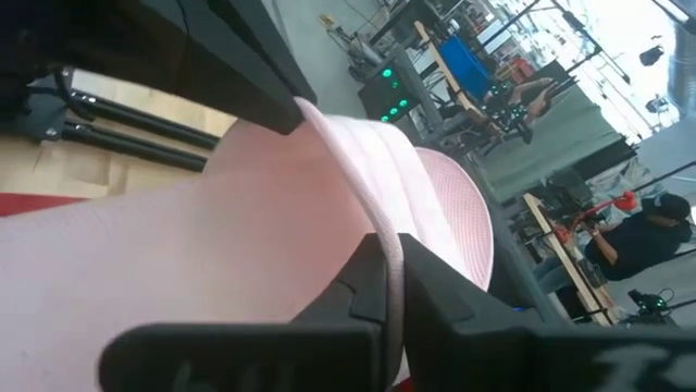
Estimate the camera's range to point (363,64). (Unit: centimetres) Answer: 355 centimeters
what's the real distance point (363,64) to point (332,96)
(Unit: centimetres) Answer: 74 centimeters
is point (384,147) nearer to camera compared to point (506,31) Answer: Yes
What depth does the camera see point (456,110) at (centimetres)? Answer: 317 centimeters
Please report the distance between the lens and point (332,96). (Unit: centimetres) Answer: 305 centimeters
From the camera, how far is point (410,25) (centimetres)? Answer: 356 centimeters
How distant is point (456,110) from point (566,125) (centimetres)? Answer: 216 centimeters
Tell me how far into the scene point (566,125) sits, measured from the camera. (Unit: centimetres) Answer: 440 centimeters
